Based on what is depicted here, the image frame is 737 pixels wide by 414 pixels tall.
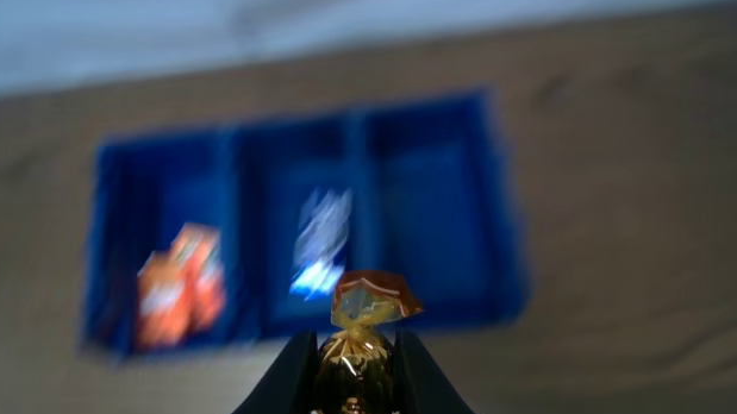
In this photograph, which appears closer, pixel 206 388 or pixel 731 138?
pixel 206 388

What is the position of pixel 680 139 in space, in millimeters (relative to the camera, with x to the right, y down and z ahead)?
(288, -62, 361)

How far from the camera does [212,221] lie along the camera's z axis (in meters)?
0.340

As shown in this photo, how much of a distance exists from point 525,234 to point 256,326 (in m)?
0.235

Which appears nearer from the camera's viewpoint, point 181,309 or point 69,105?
point 181,309

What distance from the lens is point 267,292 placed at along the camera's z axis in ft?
1.037

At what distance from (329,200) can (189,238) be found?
0.397 ft

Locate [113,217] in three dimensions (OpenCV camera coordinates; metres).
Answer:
(-0.183, 0.007, 0.277)

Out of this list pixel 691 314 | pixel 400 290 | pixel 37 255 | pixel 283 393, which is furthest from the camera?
pixel 37 255

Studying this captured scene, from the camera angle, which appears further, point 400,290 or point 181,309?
point 181,309

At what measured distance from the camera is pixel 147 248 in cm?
31.2

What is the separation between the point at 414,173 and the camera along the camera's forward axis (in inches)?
13.95

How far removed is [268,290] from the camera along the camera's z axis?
1.045ft

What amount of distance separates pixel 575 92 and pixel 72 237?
1.647 ft

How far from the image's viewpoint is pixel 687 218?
0.338m

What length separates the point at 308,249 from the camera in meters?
0.294

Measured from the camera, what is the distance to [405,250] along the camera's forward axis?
33.4cm

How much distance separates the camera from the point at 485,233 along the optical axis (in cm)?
30.0

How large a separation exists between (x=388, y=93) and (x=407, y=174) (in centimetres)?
9.1

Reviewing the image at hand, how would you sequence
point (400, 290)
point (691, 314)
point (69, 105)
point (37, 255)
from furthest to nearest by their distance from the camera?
point (69, 105) → point (37, 255) → point (691, 314) → point (400, 290)

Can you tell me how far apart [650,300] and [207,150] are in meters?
0.380

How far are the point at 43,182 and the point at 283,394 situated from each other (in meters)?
0.443

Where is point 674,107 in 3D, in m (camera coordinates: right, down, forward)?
(0.290, -0.094, 0.371)
